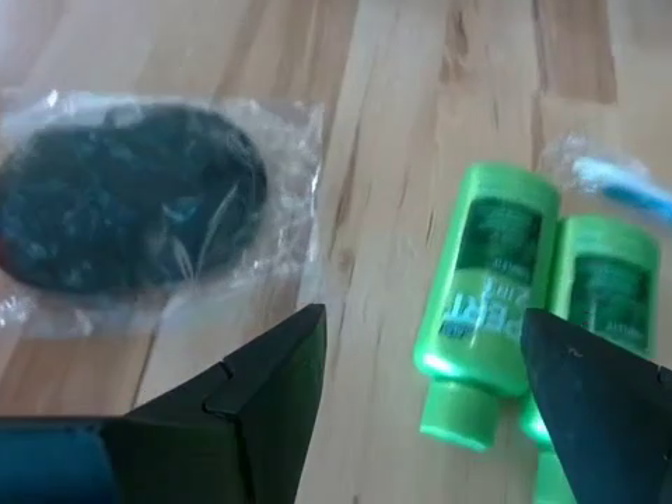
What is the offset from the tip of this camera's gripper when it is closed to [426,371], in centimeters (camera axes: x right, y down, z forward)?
(0.8, 1.9, 3.7)

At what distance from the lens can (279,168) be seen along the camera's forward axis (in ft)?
0.622

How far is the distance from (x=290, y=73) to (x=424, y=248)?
4.09 inches

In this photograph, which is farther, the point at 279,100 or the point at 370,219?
the point at 279,100

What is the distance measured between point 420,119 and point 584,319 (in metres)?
0.111

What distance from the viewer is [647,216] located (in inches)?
7.14

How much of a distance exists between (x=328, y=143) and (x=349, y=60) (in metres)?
0.049

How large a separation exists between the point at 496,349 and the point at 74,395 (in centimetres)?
13.6

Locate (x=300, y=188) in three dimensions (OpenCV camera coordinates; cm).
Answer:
(-1.4, -2.6, 18.6)

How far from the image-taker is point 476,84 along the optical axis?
0.210 metres

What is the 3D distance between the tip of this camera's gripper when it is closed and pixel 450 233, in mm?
64

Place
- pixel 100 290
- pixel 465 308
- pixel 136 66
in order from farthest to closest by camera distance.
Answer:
pixel 136 66, pixel 100 290, pixel 465 308

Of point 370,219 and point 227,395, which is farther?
point 370,219

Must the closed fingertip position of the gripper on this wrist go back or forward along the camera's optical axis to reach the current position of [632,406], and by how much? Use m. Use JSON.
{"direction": "back", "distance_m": 0.045}

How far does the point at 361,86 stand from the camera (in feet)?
0.685

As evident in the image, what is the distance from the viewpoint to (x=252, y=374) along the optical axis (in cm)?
7.2

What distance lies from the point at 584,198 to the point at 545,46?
9.0 cm

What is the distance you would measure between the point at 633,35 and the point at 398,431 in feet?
0.778

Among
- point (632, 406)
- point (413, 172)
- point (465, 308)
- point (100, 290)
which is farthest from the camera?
point (413, 172)

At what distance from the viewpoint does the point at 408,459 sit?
0.477 ft

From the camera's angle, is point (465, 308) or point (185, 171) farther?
point (185, 171)

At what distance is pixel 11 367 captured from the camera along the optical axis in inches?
6.25

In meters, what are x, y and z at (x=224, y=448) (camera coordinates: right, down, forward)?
(-0.013, 0.023, 0.055)

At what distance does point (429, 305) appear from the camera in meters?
0.154

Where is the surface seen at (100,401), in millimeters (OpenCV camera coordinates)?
(-76, 48, 154)

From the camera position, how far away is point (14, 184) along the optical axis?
0.560 ft

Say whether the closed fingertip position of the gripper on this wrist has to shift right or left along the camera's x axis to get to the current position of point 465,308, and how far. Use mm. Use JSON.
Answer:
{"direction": "right", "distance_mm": 21}
